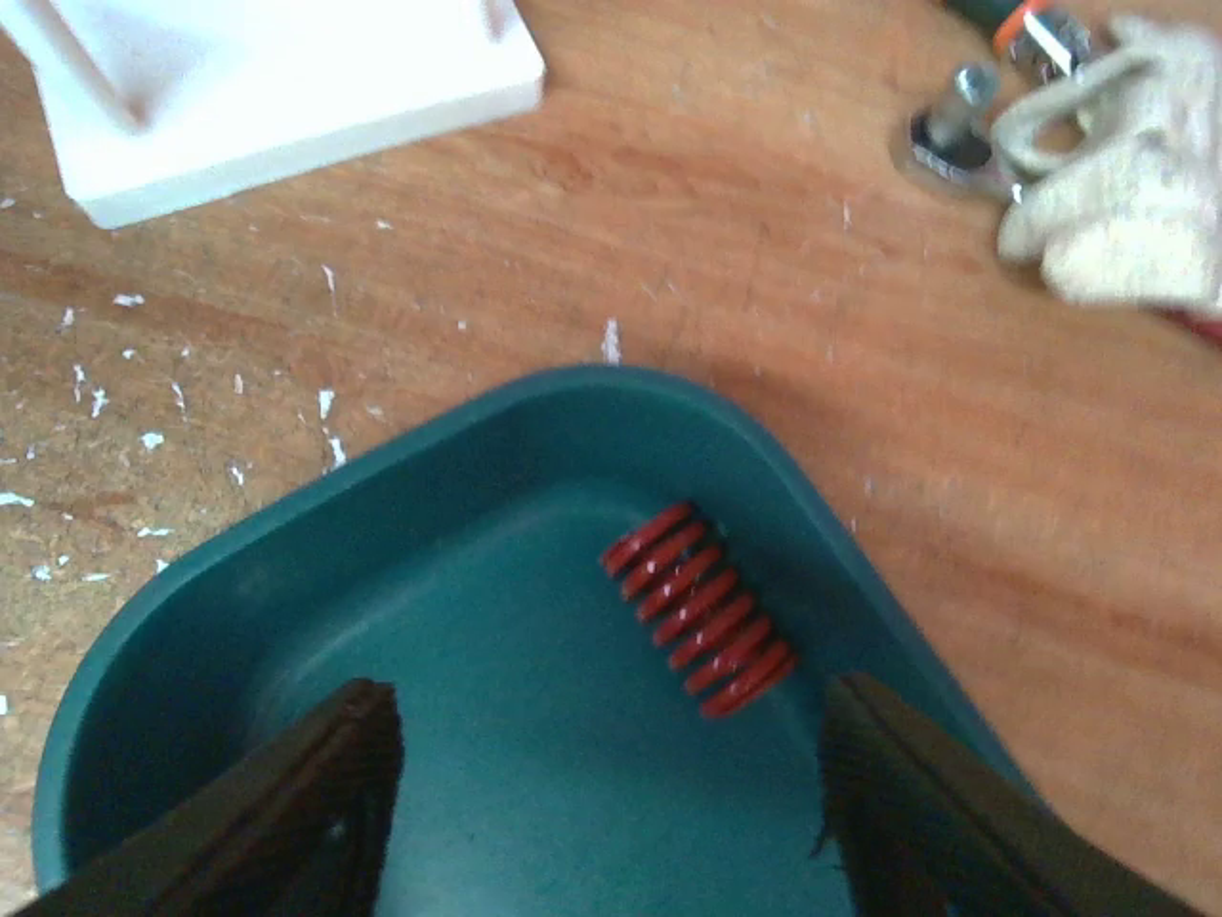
Q: How wide does the loose red spring measure, in cm?
A: Around 2.8 cm
Q: Please estimate the real-world length of the loose red spring, taking its longest visible dimension. (Unit: cm)
A: Around 5.1 cm
Q: Estimate the real-world distance between the loose red spring seen at (701, 608) and the teal tray seen at (231, 633). (Unit: cm)
A: Around 11.3 cm
